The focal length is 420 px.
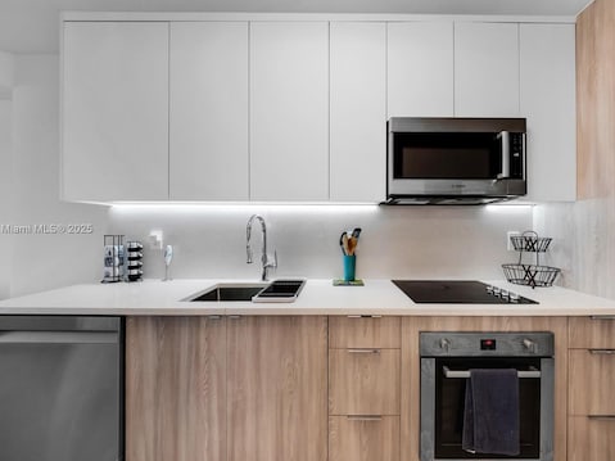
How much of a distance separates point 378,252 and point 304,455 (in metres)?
1.24

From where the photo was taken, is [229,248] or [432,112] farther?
[229,248]

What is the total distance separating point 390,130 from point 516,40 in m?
0.83

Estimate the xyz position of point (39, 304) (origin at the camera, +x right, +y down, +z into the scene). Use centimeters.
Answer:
(-117, 33, 192)

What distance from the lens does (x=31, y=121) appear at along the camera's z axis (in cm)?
298

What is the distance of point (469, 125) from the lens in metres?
2.08

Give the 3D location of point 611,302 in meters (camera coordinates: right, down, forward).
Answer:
(1.39, 0.33, 1.80)

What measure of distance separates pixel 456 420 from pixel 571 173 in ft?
4.60

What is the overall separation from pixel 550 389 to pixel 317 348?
1.03m

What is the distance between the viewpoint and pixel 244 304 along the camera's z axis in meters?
1.86

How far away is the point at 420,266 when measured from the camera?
8.48 feet

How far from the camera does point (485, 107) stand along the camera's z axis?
2.13 meters

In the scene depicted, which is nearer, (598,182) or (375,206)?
(598,182)

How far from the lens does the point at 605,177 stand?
188cm

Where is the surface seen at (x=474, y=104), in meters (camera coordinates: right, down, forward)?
(0.89, -0.67, 2.14)

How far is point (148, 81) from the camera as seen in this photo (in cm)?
225

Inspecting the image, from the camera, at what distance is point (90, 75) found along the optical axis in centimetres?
226

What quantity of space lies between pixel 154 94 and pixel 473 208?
6.45ft

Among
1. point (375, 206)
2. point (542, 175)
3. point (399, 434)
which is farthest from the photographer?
point (375, 206)

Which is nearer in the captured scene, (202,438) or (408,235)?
(202,438)

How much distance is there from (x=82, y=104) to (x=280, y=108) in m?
1.03

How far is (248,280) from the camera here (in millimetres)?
2650

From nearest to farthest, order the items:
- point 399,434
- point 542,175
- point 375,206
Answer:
point 399,434 < point 542,175 < point 375,206
